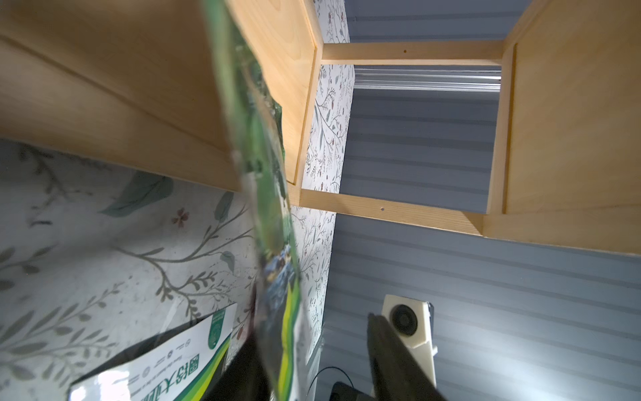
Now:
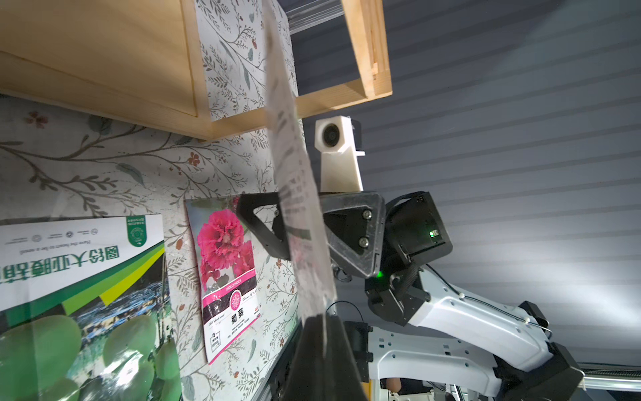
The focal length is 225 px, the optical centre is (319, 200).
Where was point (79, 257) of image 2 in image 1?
[169, 380]
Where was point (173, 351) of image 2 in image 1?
out of view
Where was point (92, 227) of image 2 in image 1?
[187, 337]
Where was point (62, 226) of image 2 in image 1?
[167, 347]
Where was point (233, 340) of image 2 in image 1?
out of view
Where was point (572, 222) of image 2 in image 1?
[572, 356]
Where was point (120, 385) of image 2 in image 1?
out of view
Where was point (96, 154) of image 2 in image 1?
[211, 246]
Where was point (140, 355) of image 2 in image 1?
out of view
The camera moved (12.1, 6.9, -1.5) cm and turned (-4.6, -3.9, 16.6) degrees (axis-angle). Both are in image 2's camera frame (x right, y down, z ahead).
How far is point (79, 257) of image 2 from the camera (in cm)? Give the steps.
In image 1: (169, 380)
Lens distortion: small, but non-square pixels can throw off triangulation
Depth: about 15.8 cm
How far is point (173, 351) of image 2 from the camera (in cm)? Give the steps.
In image 1: out of view, so can't triangulate
Depth: about 21.3 cm
